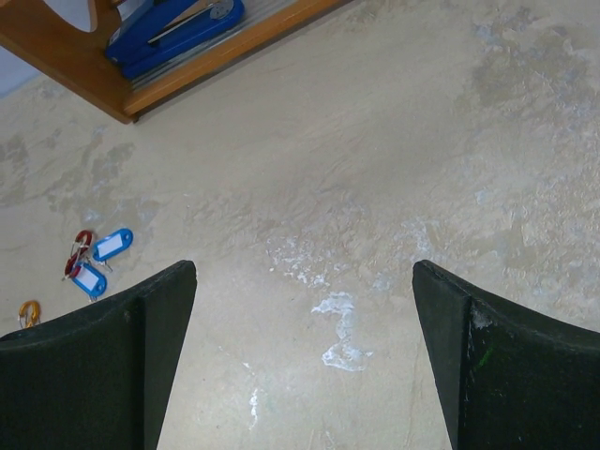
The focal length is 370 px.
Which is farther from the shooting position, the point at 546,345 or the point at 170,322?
the point at 170,322

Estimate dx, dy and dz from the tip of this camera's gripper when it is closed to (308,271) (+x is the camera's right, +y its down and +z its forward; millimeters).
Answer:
(3, 18, 148)

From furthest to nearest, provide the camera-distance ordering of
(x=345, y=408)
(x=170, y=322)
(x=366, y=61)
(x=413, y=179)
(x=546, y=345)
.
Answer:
1. (x=366, y=61)
2. (x=413, y=179)
3. (x=345, y=408)
4. (x=170, y=322)
5. (x=546, y=345)

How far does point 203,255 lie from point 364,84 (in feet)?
0.685

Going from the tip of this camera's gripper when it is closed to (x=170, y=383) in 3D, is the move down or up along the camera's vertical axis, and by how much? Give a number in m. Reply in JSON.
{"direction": "down", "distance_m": 0.036}

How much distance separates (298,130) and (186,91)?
146 mm

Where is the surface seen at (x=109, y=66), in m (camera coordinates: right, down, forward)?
(-0.210, -0.174, 0.387)

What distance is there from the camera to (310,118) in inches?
13.08

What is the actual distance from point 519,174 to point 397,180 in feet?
0.287

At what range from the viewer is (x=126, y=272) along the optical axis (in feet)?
1.173

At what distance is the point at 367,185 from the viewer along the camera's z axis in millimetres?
300

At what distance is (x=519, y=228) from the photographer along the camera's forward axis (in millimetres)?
256

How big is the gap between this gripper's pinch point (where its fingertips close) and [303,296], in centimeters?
15.0

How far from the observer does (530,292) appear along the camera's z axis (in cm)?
24.5

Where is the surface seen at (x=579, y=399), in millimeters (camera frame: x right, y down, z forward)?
(45, 28, 60)

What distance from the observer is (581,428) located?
0.063 metres

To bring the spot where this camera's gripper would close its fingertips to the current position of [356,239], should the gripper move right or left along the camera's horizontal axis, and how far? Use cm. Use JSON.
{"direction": "right", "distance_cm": 4.1}

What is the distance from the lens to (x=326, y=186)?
311 millimetres

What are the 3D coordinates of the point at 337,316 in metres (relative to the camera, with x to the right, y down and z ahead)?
(0.024, 0.066, 0.282)

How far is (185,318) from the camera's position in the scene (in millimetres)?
138

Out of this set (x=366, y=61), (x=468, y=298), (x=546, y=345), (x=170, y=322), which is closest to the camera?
(x=546, y=345)

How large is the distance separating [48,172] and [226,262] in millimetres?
276

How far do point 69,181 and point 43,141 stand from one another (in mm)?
84

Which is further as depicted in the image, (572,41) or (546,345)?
(572,41)

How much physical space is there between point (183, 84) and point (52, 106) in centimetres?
21.8

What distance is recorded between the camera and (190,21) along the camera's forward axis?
15.19 inches

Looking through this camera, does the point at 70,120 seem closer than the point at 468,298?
No
